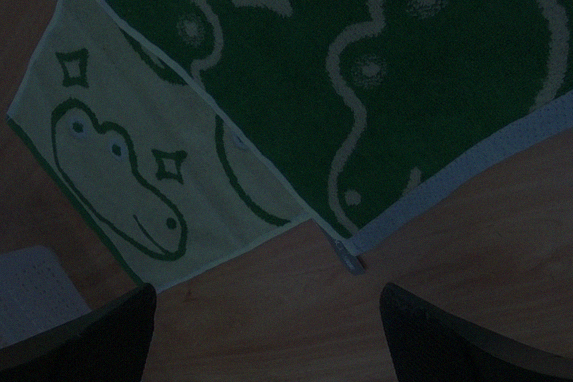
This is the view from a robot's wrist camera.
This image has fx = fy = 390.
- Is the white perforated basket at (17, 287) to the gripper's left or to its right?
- Left.
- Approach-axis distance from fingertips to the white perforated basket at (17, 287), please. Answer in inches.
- Approx. 5.9 in.
